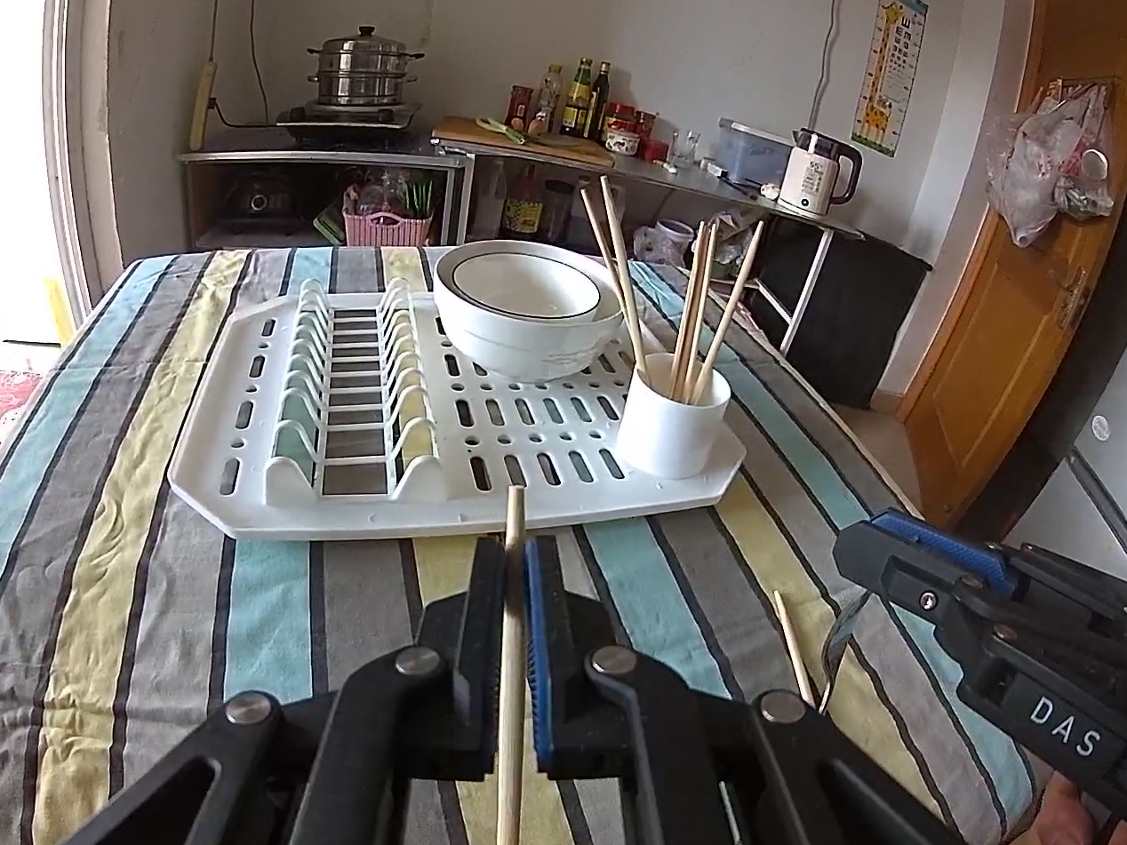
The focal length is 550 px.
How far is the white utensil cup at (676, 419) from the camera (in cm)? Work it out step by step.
Actual span ≈ 6.6 cm
Endpoints: (626, 401), (718, 435)
Span in pixels = √((718 − 626)² + (435 − 401)²) = 98 px
Distance = focal length × actual span / span in pixels = 550 × 6.6 / 98 = 37.0 cm
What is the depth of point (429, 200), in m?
1.28
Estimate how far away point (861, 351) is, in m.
1.80
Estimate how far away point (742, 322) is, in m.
0.63
